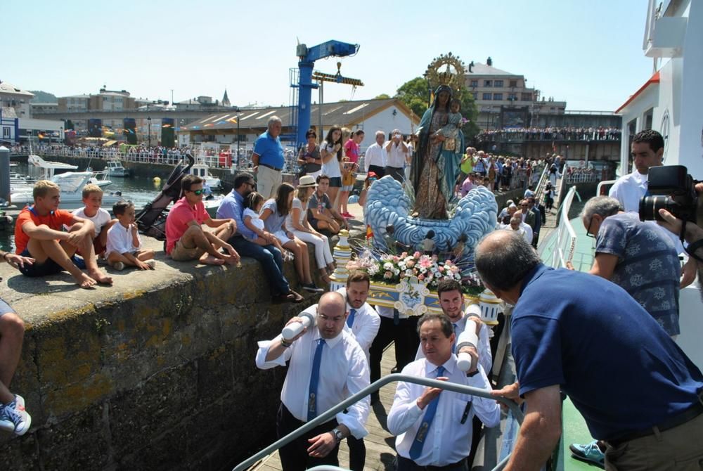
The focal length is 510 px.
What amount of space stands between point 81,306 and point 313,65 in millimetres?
14852

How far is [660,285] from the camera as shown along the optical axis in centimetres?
288

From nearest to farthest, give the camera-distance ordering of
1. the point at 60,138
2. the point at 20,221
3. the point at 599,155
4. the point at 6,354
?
the point at 6,354 → the point at 20,221 → the point at 599,155 → the point at 60,138

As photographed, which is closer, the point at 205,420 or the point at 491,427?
the point at 491,427

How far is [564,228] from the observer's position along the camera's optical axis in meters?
6.58

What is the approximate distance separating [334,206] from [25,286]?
18.9 ft

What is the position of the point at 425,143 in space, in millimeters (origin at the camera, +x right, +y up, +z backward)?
(1022, 1274, -7043)

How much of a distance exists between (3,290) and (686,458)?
162 inches

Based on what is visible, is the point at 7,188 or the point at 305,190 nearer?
the point at 305,190

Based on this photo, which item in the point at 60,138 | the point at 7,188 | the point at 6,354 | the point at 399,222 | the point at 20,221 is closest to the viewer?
the point at 6,354

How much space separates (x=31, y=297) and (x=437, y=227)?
14.4ft

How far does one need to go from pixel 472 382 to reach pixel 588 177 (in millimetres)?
36236

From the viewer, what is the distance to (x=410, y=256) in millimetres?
5590

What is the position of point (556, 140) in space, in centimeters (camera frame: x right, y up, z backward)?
(1684, 777, -4200)

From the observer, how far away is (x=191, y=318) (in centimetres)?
456

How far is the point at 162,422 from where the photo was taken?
4270 millimetres

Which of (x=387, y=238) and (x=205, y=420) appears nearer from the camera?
(x=205, y=420)

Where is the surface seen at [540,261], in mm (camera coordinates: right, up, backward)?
(736, -103, -1994)

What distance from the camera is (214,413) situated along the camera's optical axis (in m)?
4.88

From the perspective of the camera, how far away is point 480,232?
637 cm

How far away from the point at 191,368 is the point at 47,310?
1505 mm

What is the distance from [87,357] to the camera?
3574 millimetres

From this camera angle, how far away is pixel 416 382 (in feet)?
7.06
